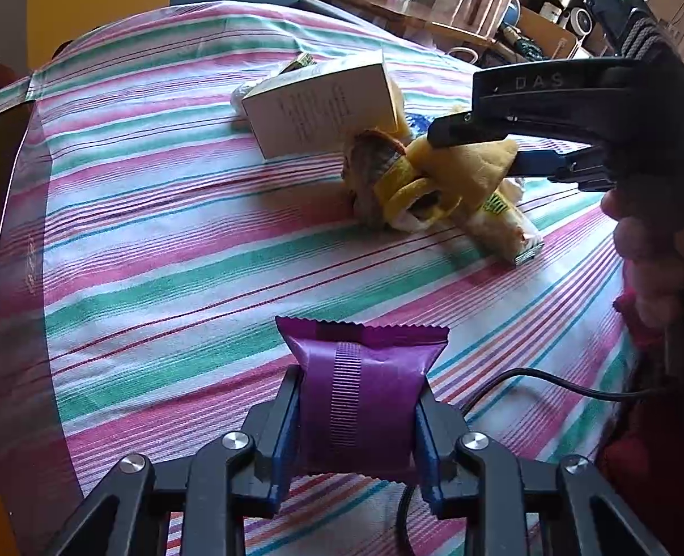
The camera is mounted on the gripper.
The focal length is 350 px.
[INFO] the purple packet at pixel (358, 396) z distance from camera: 9.7 centimeters
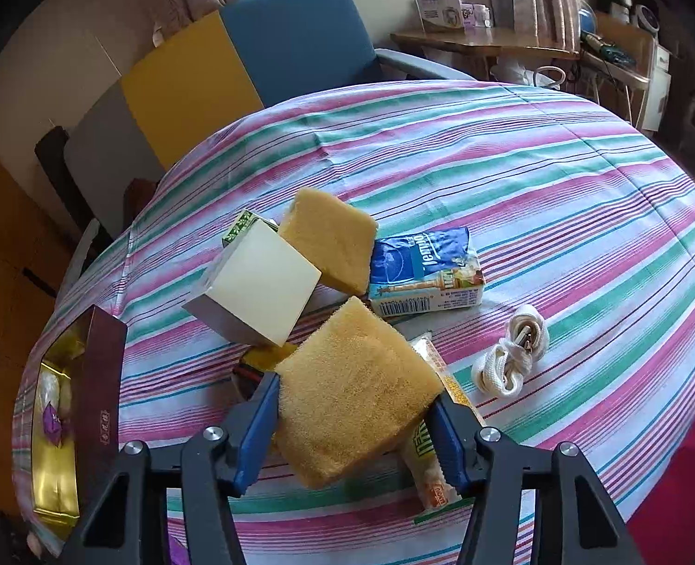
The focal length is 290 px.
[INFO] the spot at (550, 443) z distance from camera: 11.3 centimeters
